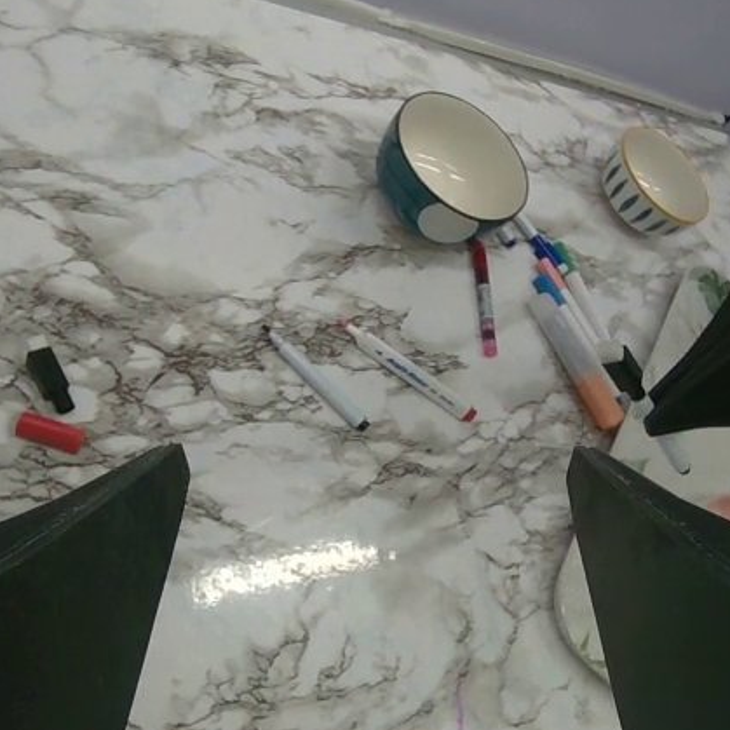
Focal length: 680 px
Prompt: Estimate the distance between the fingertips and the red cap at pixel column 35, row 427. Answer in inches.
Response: ~9.8 inches

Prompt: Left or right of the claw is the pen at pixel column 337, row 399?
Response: left

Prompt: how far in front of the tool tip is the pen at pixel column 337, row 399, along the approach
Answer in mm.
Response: ~176 millimetres

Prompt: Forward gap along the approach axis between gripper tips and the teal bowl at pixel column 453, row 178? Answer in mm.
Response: ~328 millimetres

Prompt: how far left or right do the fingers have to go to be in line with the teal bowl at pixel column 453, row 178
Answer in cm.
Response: 4.0 centimetres to the right

